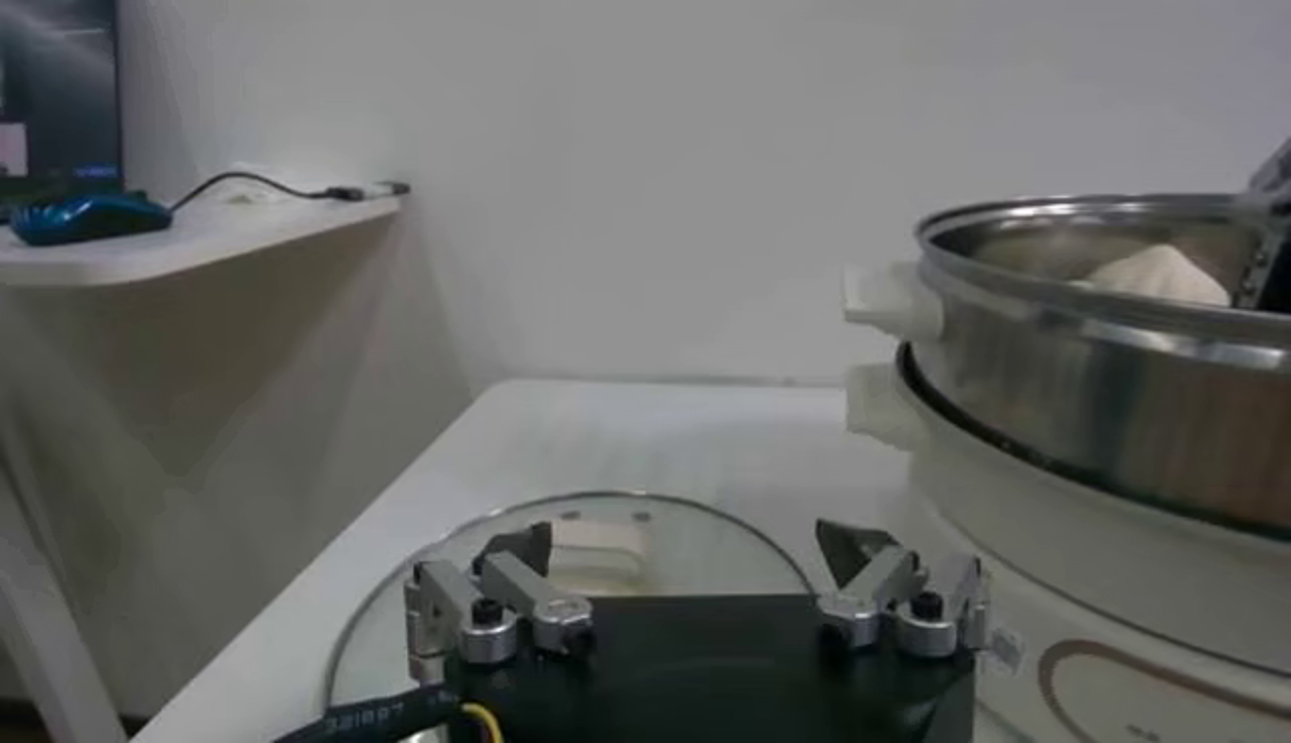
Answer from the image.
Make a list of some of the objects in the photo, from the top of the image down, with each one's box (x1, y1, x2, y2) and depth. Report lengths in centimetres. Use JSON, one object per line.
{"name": "black monitor", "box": [0, 0, 123, 212], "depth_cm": 70.7}
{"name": "blue computer mouse", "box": [10, 194, 173, 246], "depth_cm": 48.3}
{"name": "stainless steel steamer basket", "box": [912, 194, 1291, 539], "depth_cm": 21.7}
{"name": "white electric steamer pot", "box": [845, 198, 1291, 743], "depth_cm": 24.8}
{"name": "glass pot lid", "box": [325, 493, 811, 705], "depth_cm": 35.7}

